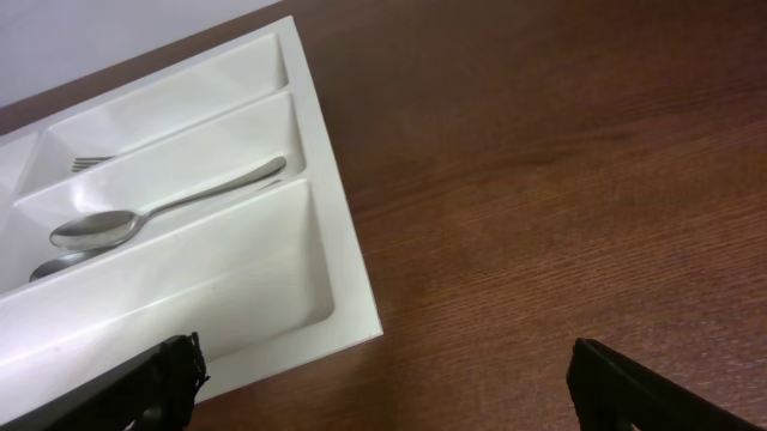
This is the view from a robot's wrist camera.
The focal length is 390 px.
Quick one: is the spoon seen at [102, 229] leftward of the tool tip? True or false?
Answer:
true
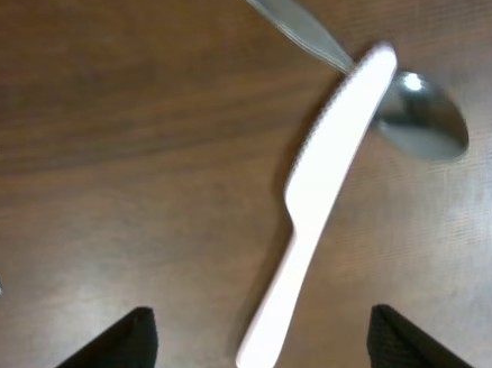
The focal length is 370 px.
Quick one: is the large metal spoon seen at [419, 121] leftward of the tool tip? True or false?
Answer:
false
